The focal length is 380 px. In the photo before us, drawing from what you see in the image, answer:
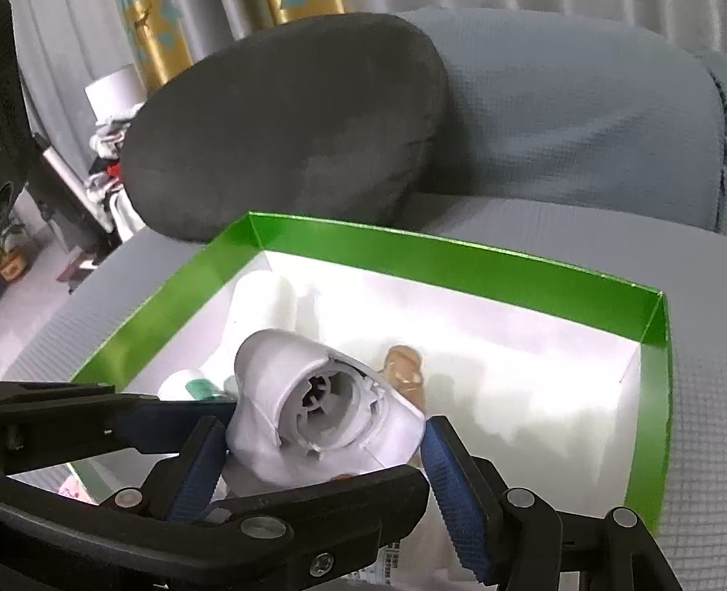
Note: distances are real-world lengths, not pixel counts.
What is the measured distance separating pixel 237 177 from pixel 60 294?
4.764 ft

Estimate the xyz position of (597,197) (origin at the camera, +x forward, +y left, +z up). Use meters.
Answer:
(0.368, -0.268, 0.115)

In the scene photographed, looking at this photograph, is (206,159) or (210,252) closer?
(210,252)

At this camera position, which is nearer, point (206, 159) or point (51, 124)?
point (206, 159)

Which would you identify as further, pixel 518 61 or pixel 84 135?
pixel 84 135

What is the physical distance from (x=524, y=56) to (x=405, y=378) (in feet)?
1.30

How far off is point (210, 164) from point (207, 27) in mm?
705

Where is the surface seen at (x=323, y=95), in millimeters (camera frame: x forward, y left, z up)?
(299, 30, 174)

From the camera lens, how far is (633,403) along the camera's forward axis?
0.484ft

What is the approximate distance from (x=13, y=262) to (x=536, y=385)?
7.559 ft

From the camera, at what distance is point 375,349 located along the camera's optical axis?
0.781 ft

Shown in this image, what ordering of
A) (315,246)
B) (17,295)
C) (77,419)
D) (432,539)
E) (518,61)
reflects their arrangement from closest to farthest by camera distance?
(77,419)
(432,539)
(315,246)
(518,61)
(17,295)

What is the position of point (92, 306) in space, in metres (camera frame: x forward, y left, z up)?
(0.338, 0.289, -0.008)

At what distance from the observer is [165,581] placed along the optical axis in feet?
0.12

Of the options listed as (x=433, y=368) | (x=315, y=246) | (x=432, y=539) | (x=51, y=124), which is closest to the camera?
(x=432, y=539)

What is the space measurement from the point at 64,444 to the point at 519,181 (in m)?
0.45

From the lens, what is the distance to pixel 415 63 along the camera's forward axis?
26.7 centimetres

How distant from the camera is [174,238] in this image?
0.40 meters

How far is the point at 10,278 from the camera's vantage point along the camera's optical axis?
140.2 cm

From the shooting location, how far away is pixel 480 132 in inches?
15.10

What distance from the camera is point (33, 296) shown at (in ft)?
4.22

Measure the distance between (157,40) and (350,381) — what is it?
3.876 ft

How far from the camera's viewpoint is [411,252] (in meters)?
0.21
